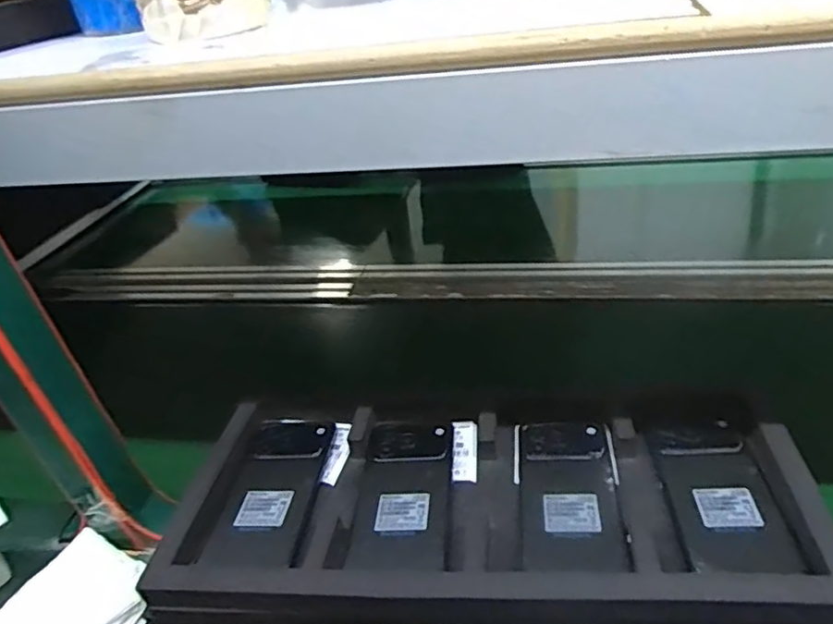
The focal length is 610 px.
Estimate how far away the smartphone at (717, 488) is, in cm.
46.2
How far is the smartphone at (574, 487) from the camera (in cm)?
47.8
